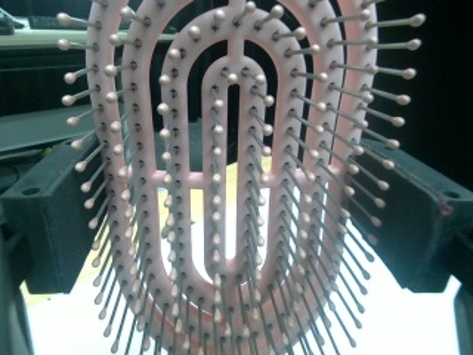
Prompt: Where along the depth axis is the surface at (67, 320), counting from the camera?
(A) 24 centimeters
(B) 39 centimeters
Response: A

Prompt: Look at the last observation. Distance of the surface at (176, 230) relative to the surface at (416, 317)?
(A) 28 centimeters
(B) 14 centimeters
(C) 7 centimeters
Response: A

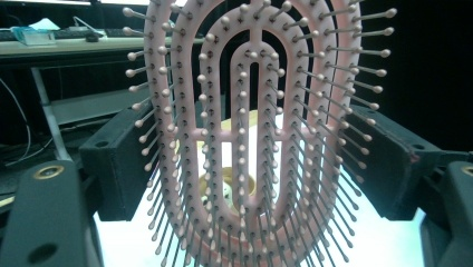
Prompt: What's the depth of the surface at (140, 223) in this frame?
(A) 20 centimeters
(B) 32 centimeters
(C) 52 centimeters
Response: B

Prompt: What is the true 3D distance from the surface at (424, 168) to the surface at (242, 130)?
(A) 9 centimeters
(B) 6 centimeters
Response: B

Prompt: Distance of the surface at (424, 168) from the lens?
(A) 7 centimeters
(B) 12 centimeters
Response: A

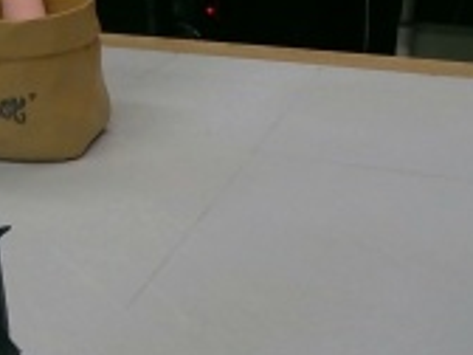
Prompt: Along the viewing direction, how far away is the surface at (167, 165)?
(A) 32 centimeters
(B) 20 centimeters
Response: A

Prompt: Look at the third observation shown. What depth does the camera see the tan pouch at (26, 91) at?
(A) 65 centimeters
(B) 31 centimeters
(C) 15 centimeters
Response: B

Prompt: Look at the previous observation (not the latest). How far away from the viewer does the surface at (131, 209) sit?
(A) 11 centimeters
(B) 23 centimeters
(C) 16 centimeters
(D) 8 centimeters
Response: D

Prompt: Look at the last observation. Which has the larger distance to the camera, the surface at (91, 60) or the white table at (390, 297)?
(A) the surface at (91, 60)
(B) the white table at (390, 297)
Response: A

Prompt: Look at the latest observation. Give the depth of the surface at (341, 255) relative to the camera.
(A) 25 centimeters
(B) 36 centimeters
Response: A

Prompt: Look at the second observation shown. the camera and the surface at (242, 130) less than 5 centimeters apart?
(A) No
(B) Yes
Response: A

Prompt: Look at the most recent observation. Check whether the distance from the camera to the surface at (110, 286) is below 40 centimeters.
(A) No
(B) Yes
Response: B

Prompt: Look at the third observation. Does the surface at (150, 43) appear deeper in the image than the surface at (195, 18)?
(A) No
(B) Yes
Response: A

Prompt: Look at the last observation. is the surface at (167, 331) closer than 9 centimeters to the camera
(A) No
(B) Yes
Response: A

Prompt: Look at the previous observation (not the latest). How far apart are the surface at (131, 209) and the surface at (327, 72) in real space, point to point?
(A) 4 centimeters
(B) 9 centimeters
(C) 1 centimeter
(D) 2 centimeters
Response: B

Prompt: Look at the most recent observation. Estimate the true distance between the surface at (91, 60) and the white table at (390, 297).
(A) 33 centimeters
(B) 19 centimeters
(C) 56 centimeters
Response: B

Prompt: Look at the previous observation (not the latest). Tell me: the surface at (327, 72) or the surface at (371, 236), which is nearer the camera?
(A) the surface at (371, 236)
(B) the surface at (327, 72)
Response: B

